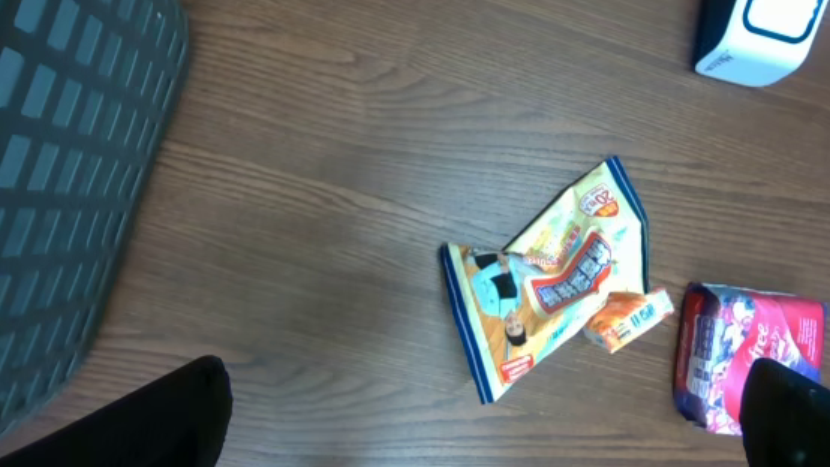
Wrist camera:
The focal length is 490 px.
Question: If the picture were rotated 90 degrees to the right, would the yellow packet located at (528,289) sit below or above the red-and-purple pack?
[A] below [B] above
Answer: B

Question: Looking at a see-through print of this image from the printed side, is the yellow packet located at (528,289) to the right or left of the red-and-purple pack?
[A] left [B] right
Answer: A

